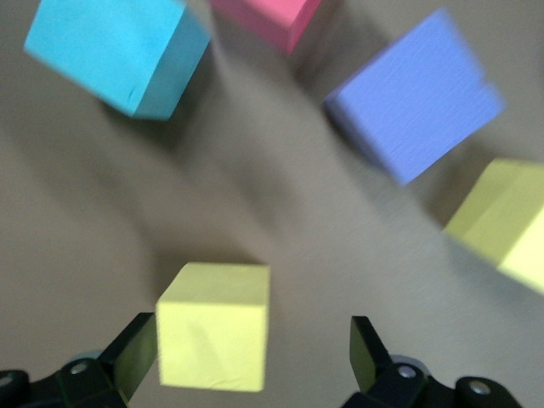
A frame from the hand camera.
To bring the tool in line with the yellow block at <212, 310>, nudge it left.
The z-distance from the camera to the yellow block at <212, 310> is 191 millimeters.
